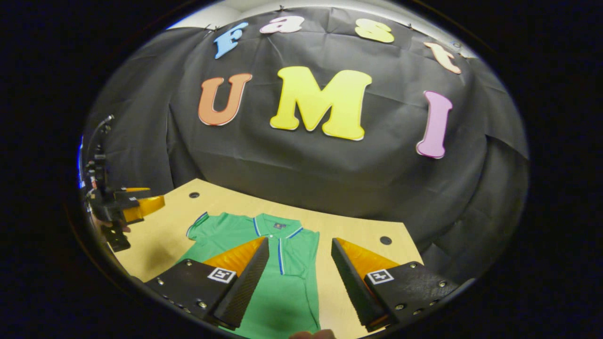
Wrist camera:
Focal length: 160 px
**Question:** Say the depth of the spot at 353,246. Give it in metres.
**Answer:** ~0.115 metres

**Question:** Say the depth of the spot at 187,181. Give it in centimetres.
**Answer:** ~74.6 centimetres

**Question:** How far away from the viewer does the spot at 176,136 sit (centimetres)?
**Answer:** ~63.0 centimetres

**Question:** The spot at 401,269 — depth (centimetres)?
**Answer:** ~6.1 centimetres

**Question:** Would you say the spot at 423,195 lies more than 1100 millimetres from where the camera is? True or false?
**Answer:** False

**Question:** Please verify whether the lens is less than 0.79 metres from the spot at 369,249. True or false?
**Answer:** True

